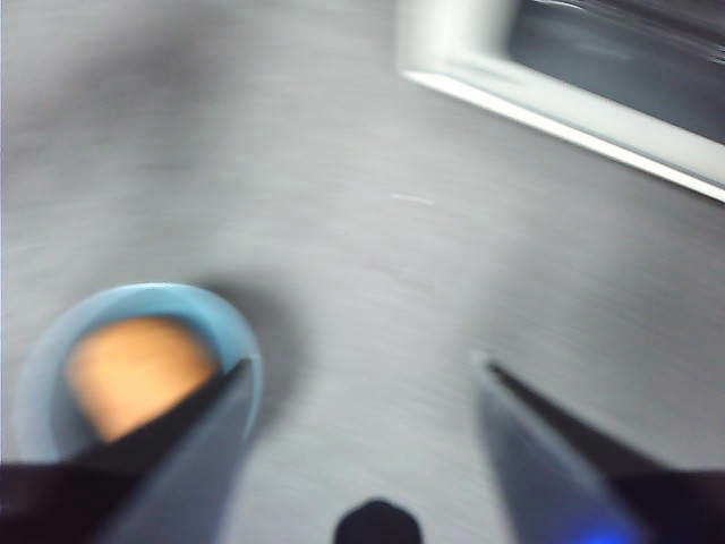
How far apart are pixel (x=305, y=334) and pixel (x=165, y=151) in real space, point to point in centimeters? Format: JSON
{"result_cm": 17.4}
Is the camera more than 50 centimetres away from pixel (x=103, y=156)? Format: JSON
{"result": false}
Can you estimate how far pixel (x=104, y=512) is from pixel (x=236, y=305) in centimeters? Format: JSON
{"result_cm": 28.4}
